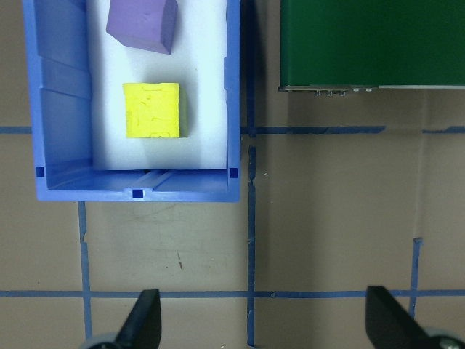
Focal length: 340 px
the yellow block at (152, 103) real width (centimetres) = 5.9
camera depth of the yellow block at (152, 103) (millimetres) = 386
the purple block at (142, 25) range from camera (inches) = 14.8
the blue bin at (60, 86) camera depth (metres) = 0.372
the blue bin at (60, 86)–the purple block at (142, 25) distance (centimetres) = 11.4
